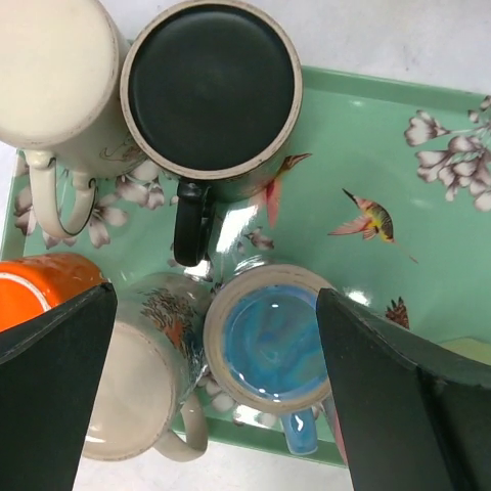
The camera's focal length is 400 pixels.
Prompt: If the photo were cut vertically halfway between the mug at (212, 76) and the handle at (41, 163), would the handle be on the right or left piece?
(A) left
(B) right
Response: (A)

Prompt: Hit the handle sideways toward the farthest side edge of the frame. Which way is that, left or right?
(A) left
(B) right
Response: (B)

